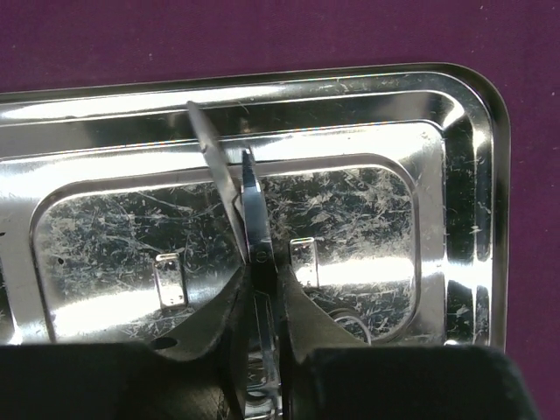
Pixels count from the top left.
What's the camera's distance to pixel (x=302, y=199)? Use a full sentence. The depth at pixel (x=302, y=199) is 15.0 cm.
From the camera's point of view, which is nearer: pixel (x=133, y=261) or pixel (x=203, y=326)? Use a full sentence. Comparing how far pixel (x=133, y=261) and pixel (x=203, y=326) are from the camera, the nearer is pixel (x=203, y=326).
What's the depth to pixel (x=117, y=104)? Use a full sentence. Pixel (x=117, y=104) sits 13.5 cm from the camera.
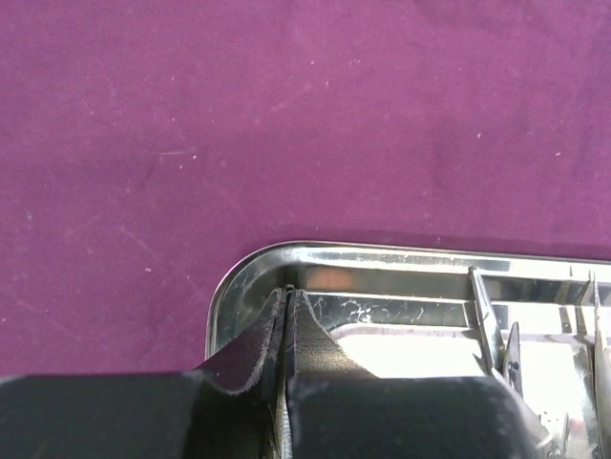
What's the camera's distance to pixel (x=255, y=92)? Use a full sentence. The depth at pixel (x=255, y=92) is 14.3 cm.
What's the depth to pixel (x=82, y=75)? Use a full sentence. Pixel (x=82, y=75) sits 13.7 cm from the camera.
